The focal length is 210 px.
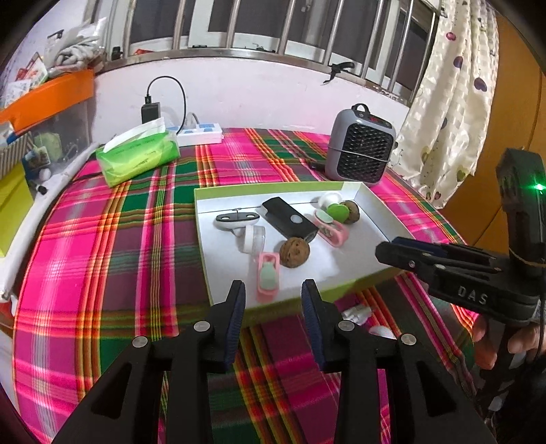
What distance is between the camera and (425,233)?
29.6cm

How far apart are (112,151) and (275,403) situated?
14.70 inches

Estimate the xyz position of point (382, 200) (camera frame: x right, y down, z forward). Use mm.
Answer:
(198, -57, 339)

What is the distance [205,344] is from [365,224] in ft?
0.868

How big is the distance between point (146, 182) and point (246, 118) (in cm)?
36.2

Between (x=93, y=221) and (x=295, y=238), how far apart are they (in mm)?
251

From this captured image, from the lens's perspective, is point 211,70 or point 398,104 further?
point 398,104

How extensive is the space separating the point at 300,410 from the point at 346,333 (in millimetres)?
97

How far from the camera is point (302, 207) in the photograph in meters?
0.277

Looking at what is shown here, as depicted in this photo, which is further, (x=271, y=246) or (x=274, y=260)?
(x=271, y=246)

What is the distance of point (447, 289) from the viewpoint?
0.086 meters

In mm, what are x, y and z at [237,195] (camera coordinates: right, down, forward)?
(-41, -42, 238)

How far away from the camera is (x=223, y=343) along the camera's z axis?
0.071 m

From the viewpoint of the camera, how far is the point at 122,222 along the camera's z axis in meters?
0.206

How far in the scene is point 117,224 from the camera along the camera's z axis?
20.2 cm

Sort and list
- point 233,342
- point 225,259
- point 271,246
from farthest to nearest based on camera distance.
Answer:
point 271,246 → point 225,259 → point 233,342

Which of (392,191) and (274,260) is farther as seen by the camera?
(392,191)

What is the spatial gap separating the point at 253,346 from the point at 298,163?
0.329 meters

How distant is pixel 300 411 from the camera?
0.109 metres

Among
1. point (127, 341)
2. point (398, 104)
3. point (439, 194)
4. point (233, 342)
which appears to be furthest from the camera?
point (439, 194)

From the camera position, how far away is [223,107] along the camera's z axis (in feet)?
1.552

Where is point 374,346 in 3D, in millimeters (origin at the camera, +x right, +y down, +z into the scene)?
(37, 41, 62)

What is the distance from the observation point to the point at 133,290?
154 mm
